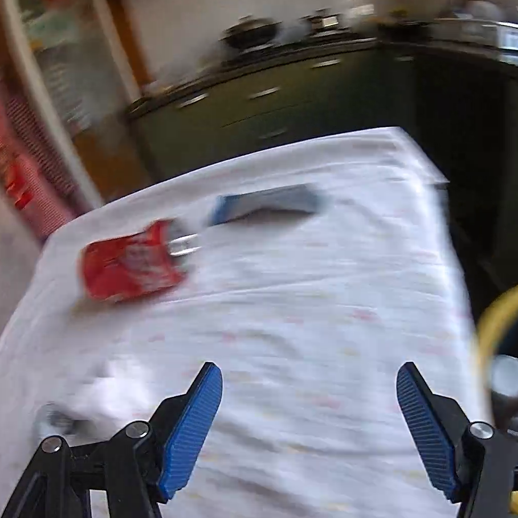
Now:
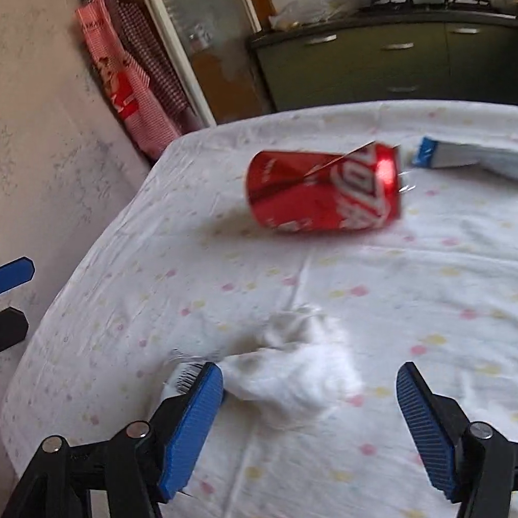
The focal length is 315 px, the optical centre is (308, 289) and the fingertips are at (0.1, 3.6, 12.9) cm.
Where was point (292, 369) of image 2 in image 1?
[92, 393]
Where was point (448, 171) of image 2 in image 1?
[240, 221]
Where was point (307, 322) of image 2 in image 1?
[107, 363]
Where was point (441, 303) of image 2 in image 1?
[210, 334]
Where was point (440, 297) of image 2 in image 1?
[209, 330]
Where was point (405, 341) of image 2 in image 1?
[182, 368]
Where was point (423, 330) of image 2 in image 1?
[195, 357]
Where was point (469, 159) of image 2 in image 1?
[254, 206]
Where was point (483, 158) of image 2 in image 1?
[266, 201]
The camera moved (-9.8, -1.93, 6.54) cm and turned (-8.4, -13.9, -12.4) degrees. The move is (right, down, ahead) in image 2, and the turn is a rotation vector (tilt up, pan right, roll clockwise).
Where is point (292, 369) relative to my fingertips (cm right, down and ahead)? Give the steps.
Match in image 1: (92, 393)
Lens distortion: too large to triangulate
Estimated depth ~ 13.0 cm
Right of the camera = (x - centre x) * depth / focal length = (292 - 308) * 13.0 / 315 = -0.7 cm
Down from the camera = (y - centre y) * depth / focal length = (369 - 289) * 13.0 / 315 = 3.3 cm
Offset = (right, down, depth) - fingertips = (-0.7, 3.3, 13.0) - (0.1, 3.6, 12.9) = (-0.8, -0.3, 0.1) cm
Is that point where the fingertips would close? yes
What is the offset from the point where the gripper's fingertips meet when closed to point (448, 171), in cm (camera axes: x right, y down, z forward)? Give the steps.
Match in image 1: (240, 221)
Lens distortion: too large to triangulate
Estimated depth ~ 24.9 cm
Right of the camera ~ 12.6 cm
Down from the camera ~ -10.6 cm
Offset = (right, down, depth) - fingertips = (12.6, -10.6, 24.9) - (0.1, 3.6, 12.9) = (12.5, -14.2, 12.0) cm
Is that point where the fingertips would close? no
